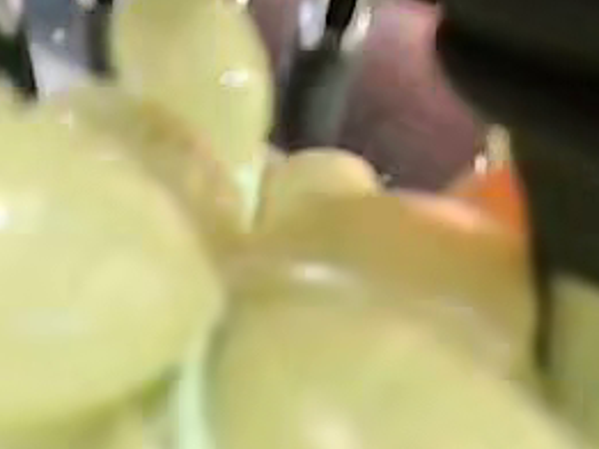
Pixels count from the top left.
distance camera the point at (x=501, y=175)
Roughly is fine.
From the viewpoint of this photo, the point at (x=501, y=175) is 7 centimetres away.
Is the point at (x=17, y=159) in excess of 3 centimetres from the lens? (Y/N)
Y.
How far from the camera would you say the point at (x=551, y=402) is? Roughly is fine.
From the lens, the point at (x=551, y=402) is about 7 centimetres away.
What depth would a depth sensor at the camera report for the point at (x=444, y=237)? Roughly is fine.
The camera is separated from the point at (x=444, y=237) by 7 centimetres.
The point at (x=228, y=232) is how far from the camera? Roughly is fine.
The point at (x=228, y=232) sits 7 centimetres from the camera.
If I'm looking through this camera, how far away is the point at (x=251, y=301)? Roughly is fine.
The camera sees the point at (x=251, y=301) at a depth of 7 centimetres.
